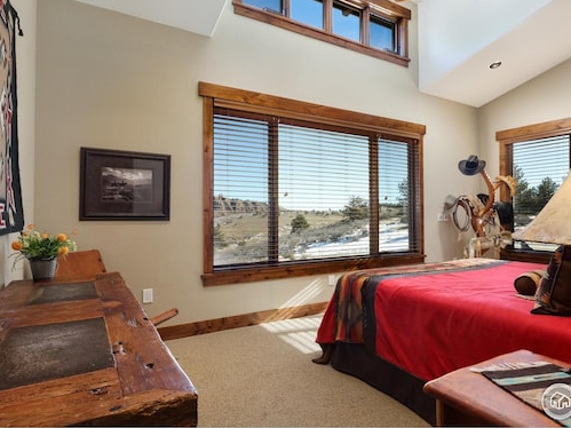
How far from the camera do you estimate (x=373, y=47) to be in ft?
15.1

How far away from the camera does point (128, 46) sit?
10.8 feet

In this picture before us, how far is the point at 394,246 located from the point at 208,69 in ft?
10.4

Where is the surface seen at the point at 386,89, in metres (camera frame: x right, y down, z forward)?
(1.33, -1.64, 4.69)

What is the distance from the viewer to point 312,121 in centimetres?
419

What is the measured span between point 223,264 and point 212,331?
0.63 meters

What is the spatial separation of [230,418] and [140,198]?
202 centimetres

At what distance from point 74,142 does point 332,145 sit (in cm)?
261

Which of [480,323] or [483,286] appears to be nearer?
[480,323]

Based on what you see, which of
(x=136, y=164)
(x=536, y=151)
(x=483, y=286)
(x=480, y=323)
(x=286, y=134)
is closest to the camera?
(x=480, y=323)

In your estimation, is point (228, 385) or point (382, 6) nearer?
point (228, 385)

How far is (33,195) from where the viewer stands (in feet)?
9.76

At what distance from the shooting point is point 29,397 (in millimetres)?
749

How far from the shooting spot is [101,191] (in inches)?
126

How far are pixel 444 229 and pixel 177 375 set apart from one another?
16.8 feet

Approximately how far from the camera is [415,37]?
4.96 m

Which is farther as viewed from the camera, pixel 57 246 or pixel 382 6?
pixel 382 6

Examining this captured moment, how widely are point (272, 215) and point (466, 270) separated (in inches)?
78.8

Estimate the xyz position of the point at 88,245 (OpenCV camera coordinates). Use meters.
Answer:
(-1.60, 0.25, 3.18)

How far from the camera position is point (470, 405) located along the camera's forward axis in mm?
1051

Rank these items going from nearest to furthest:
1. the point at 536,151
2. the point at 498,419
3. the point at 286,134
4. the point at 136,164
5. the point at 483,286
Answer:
the point at 498,419 < the point at 483,286 < the point at 136,164 < the point at 286,134 < the point at 536,151

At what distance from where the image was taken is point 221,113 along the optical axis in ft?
12.2

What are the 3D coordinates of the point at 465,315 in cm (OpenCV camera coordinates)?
(90, 50, 178)
